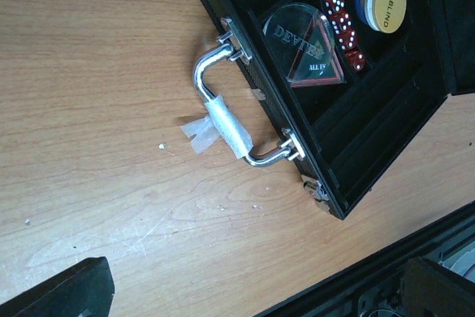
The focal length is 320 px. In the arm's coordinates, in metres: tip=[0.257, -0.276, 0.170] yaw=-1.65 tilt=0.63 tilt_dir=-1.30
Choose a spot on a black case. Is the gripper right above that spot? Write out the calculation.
Black case: at (454, 46)
Spot straight below the gripper: (130, 169)
Gap right in the image: about 0.330 m
Gap up in the image: about 0.100 m
Image right, in the arm's axes = (cos(yaw), sin(yaw)) = (cos(-1.65), sin(-1.65)) = (-0.079, -0.997)
Image up, in the arm's axes = (-sin(yaw), cos(yaw)) = (0.997, -0.079)
Move = gap right * image right + gap up * image up = 0.330 * (-0.079, -0.997) + 0.100 * (0.997, -0.079) = (0.074, -0.337) m
Target = tip + move = (0.257, -0.276) + (0.074, -0.337) = (0.331, -0.613) m
Length of the move = sqrt(0.074^2 + (-0.337)^2) = 0.345 m
Lined up (within 0.02 m)? 0.345 >= 0.02, so no
